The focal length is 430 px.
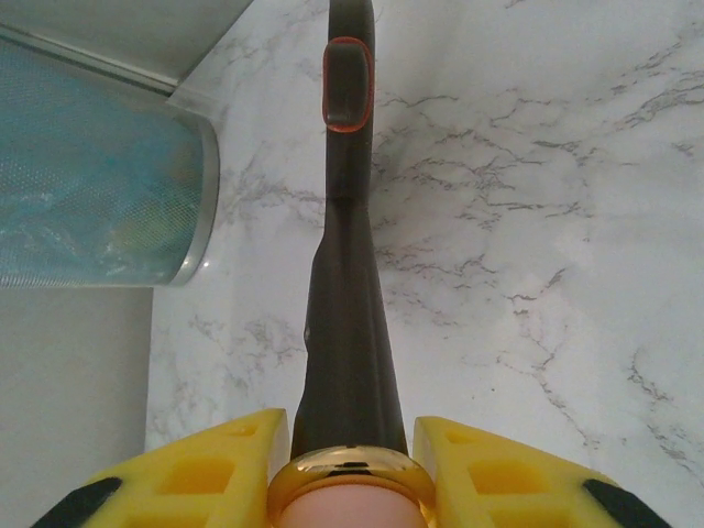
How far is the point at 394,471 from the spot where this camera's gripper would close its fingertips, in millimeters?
24

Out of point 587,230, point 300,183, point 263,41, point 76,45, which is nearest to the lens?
point 587,230

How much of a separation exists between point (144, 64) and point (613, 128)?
2.111 feet

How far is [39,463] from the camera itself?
0.547 m

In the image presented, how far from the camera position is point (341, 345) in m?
0.096

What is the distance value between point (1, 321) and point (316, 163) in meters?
0.479

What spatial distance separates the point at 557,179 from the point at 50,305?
624 mm

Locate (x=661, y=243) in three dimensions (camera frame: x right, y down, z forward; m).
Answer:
(0.113, -0.009, 0.156)

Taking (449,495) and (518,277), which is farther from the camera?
(518,277)

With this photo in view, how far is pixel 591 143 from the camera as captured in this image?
0.178 metres

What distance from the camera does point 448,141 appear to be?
0.235 metres

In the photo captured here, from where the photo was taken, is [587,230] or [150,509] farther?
[587,230]

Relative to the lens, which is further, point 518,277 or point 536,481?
point 518,277

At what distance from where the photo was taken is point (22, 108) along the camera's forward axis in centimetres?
35.1

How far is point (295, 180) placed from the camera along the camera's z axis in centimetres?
34.9

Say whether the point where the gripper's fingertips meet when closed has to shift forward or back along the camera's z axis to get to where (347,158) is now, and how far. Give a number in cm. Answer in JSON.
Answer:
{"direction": "forward", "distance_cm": 6.4}

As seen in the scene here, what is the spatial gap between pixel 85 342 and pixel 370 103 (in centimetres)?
59.9

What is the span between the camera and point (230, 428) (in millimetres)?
81

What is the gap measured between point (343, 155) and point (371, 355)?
0.086 meters

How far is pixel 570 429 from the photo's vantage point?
17.4 centimetres

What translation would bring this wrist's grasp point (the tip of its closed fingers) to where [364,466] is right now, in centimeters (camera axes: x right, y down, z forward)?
(0.1, -0.4, -2.4)

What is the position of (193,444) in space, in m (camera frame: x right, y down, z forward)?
(-0.027, 0.031, 0.074)

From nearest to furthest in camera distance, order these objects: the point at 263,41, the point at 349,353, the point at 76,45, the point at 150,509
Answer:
the point at 150,509, the point at 349,353, the point at 263,41, the point at 76,45

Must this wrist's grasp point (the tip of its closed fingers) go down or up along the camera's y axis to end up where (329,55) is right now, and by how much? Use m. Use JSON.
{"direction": "up", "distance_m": 0.106}

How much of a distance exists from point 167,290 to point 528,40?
50.3 cm

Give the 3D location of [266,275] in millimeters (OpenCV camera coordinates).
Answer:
(-73, 7, 370)

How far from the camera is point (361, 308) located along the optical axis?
0.349ft
